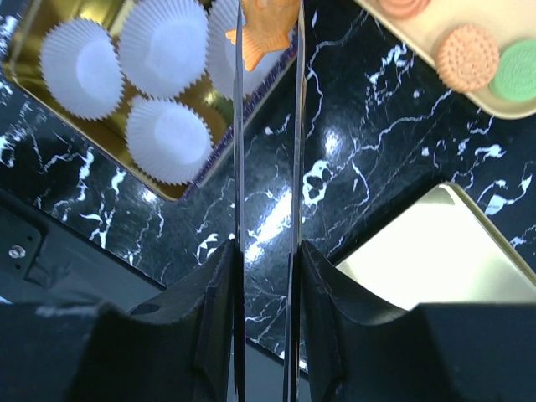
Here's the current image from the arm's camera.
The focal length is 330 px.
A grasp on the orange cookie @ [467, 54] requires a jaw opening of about 46 mm.
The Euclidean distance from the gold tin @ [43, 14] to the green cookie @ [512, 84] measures 363 mm.
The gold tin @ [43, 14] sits 249 mm from the camera.
